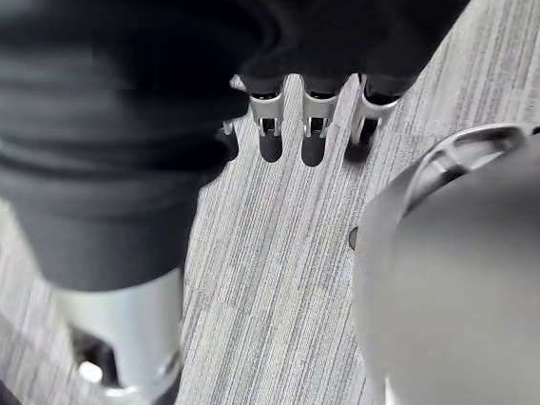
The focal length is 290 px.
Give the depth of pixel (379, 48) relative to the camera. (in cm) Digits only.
8.6

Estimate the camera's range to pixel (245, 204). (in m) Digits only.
0.696

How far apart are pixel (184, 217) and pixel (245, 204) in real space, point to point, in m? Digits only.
0.631

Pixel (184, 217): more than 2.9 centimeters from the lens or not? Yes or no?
Yes.

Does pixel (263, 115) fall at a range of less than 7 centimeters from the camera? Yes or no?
No.

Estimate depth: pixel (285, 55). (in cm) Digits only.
8.1

